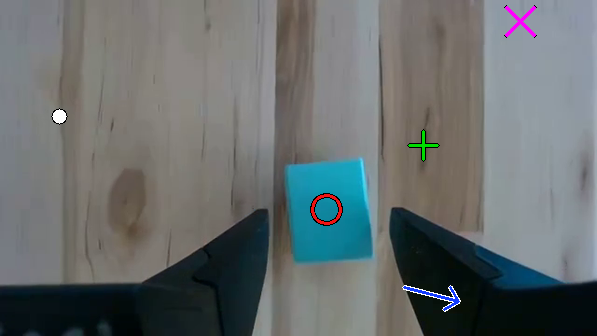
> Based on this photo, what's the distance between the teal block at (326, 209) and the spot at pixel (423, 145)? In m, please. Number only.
0.054
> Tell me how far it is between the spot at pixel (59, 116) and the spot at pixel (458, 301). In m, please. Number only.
0.176
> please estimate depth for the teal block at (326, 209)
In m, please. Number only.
0.114
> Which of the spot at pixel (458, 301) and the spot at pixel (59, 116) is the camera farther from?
spot at pixel (59, 116)
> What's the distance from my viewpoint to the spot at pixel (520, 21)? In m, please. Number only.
0.131
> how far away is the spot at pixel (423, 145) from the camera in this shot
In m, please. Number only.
0.132
